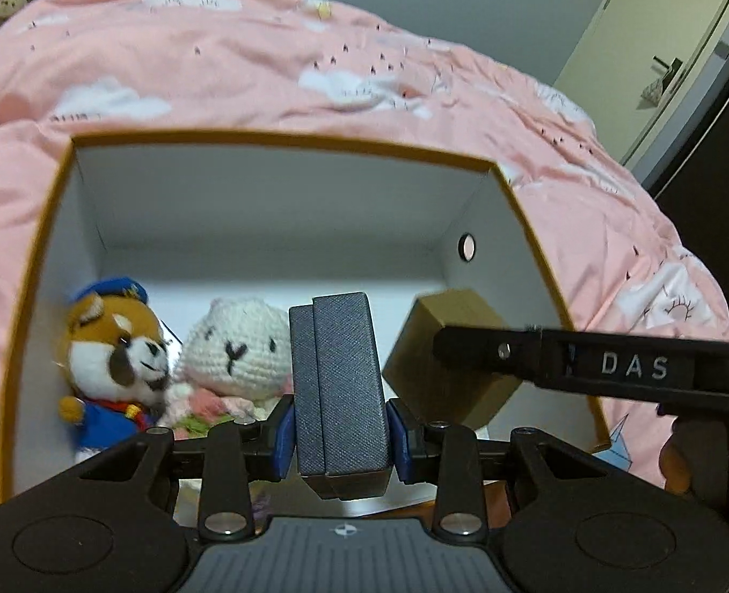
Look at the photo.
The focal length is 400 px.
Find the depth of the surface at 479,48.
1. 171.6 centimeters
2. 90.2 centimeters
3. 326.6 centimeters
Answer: 1.
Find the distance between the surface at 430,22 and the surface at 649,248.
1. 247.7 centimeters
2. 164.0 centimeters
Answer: 2.
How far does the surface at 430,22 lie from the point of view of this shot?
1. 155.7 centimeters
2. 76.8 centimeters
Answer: 1.
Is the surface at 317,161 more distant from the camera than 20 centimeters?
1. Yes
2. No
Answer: 1.
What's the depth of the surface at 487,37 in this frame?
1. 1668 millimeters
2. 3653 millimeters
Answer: 1.
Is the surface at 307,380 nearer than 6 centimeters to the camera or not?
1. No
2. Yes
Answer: 1.
